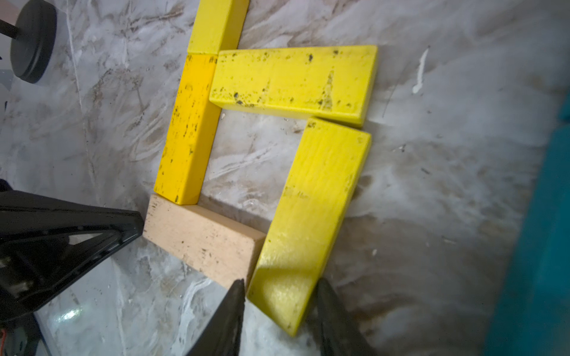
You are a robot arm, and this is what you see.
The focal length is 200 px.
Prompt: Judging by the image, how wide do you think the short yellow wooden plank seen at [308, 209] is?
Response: 3.0 centimeters.

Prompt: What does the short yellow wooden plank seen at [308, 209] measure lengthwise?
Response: 8.8 centimeters.

